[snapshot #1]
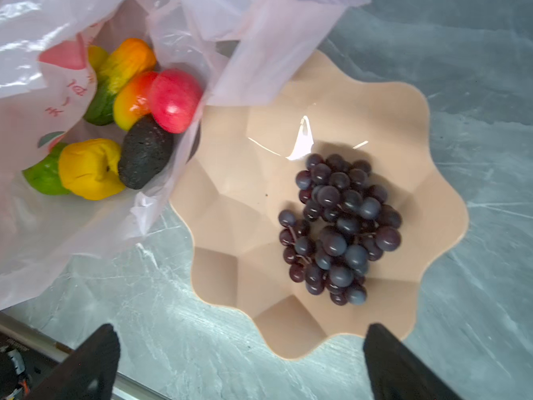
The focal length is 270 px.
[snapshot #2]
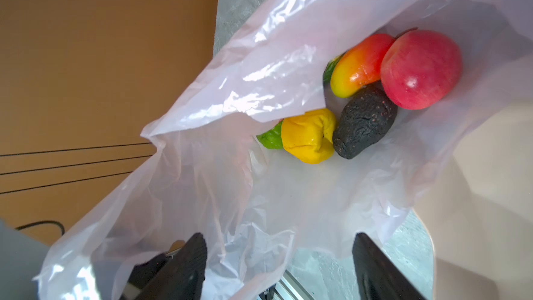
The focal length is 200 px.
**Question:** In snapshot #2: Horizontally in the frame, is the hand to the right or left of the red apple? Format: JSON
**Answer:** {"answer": "left"}

